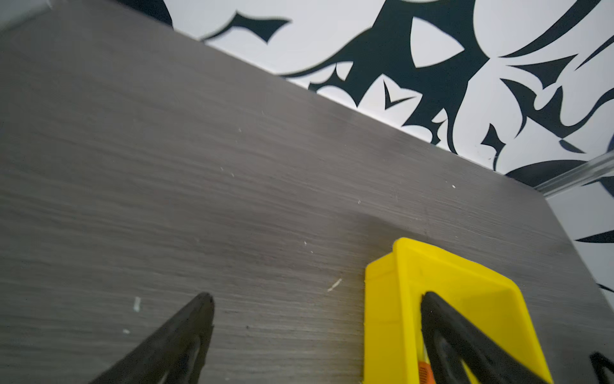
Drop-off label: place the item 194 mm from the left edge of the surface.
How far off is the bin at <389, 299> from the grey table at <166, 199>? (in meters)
approx. 0.248 meters
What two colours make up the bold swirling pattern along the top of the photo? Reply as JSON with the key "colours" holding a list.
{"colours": ["black", "white"]}
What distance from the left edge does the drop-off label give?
194 mm
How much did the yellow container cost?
The photo can't show what the yellow container cost.
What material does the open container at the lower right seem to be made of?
Plastic
